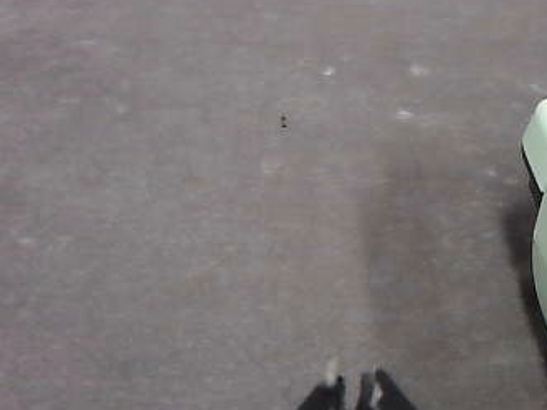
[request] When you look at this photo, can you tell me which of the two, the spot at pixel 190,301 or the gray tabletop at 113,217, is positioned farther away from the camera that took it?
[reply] gray tabletop at 113,217
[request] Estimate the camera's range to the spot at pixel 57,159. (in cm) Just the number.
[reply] 43.7
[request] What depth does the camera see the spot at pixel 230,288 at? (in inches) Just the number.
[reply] 13.0
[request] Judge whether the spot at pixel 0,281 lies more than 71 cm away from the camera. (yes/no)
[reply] No
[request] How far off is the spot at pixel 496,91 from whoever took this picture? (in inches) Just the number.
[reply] 19.3
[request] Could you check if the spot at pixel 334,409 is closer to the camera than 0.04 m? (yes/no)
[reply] No
